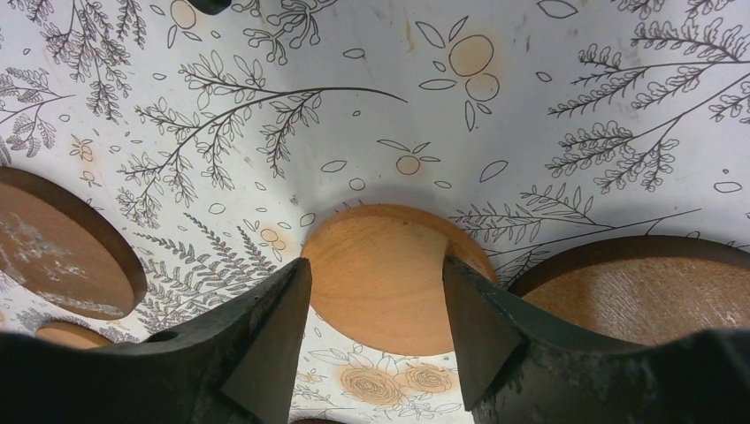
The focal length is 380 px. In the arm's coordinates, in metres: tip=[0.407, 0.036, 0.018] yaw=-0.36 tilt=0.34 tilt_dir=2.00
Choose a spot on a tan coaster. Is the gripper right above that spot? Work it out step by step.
Tan coaster: at (376, 251)
Spot straight below the gripper: (382, 247)
Error right in the picture ≈ -0.003 m
Error up in the picture ≈ -0.002 m
Picture right, in the arm's axes = (cos(yaw), sin(yaw)) = (cos(-0.36), sin(-0.36)) = (0.936, -0.352)
Picture up, in the arm's axes = (-sin(yaw), cos(yaw)) = (0.352, 0.936)
Move = error right × picture right + error up × picture up = -0.003 × (0.936, -0.352) + (-0.002) × (0.352, 0.936) = (-0.004, -0.001) m
New position = tip + move = (0.407, 0.036) + (-0.004, -0.001) = (0.403, 0.035) m
Length of the move = √((-0.004)² + (-0.001)²) = 0.004 m
Lined up (within 0.02 m)? 0.004 < 0.02, so yes
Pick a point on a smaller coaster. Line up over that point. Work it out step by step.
Smaller coaster: at (64, 329)
Spot straight below the gripper: (382, 247)
Error right in the picture ≈ -0.250 m
Error up in the picture ≈ -0.136 m
Picture right, in the arm's axes = (cos(yaw), sin(yaw)) = (cos(-0.36), sin(-0.36)) = (0.936, -0.352)
Picture up, in the arm's axes = (-sin(yaw), cos(yaw)) = (0.352, 0.936)
Move = error right × picture right + error up × picture up = -0.250 × (0.936, -0.352) + (-0.136) × (0.352, 0.936) = (-0.282, -0.039) m
New position = tip + move = (0.407, 0.036) + (-0.282, -0.039) = (0.125, -0.003) m
Length of the move = √((-0.282)² + (-0.039)²) = 0.285 m
Lined up before the move (within 0.02 m)? 0.285 ≥ 0.02, so no
